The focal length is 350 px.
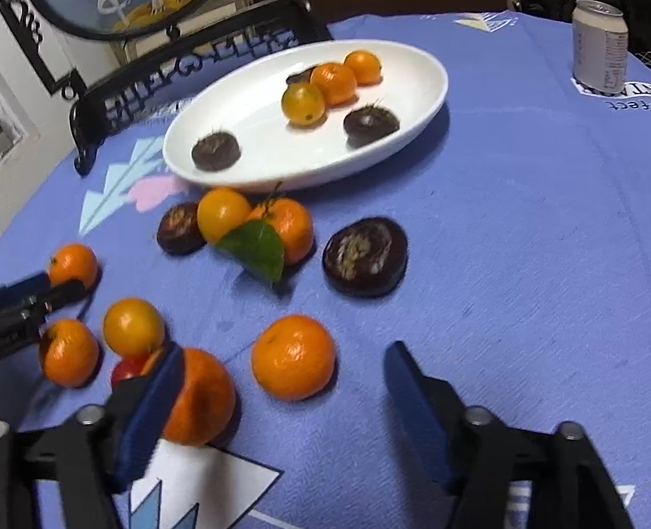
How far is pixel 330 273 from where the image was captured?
177mm

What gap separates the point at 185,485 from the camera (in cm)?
13.3

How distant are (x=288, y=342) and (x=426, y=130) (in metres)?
0.20

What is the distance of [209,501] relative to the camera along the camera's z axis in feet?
0.42

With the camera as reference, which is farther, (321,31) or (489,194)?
(321,31)

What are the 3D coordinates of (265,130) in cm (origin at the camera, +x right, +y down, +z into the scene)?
(-5.3, -12.1, 29.7)

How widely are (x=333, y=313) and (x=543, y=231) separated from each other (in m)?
0.13

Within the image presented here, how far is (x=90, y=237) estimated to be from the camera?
0.914 feet

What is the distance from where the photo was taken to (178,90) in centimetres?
42.8

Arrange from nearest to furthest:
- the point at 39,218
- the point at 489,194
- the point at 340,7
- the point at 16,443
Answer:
1. the point at 16,443
2. the point at 489,194
3. the point at 39,218
4. the point at 340,7

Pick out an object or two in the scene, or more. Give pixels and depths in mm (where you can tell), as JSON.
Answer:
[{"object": "white oval plate", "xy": [420, 81], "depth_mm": 273}, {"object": "drink can", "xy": [600, 47]}, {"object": "bigger orange", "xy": [201, 397], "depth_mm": 130}]

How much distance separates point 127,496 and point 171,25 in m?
0.49

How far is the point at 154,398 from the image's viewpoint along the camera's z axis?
0.08 meters

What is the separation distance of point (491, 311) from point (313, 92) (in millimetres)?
214

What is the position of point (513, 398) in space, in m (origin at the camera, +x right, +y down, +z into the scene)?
(0.083, 0.058, 0.128)

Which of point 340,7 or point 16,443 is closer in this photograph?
point 16,443

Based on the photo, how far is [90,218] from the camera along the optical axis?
0.30m

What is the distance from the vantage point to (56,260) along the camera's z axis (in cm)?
20.8
